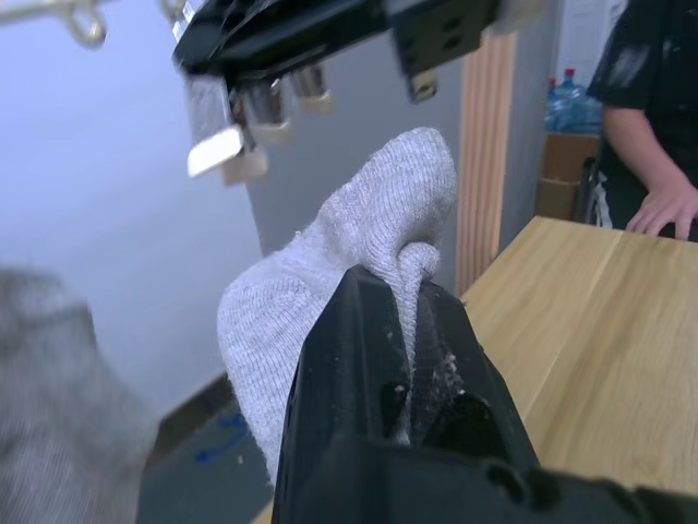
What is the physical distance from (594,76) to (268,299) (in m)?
1.013

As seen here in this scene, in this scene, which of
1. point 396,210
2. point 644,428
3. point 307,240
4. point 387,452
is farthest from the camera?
point 644,428

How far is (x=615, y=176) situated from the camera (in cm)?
89.1

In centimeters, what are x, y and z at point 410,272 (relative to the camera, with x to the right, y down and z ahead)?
(1.2, 0.2, 8.4)

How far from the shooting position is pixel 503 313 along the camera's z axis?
408 millimetres

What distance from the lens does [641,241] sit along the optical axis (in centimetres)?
42.3

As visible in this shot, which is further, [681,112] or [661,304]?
[681,112]

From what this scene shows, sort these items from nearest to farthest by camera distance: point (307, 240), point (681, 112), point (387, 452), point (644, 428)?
point (387, 452)
point (307, 240)
point (644, 428)
point (681, 112)

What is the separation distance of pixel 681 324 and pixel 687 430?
0.319 ft

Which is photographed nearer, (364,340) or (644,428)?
(364,340)

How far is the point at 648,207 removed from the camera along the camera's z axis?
0.778 m

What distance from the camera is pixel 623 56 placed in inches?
33.30

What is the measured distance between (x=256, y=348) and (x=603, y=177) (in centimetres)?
99.2

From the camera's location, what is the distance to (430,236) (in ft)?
0.314

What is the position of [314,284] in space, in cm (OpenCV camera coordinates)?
(-0.8, 0.6, 11.2)

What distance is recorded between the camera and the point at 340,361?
0.209 ft

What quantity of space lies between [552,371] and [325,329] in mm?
323

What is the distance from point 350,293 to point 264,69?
9.7cm

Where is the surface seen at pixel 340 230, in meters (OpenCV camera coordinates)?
(-0.002, -0.007, 0.108)

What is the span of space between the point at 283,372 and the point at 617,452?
26.9cm

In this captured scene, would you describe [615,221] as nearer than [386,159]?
No

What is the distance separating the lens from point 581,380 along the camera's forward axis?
1.053 ft

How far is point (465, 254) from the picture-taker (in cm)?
52.7
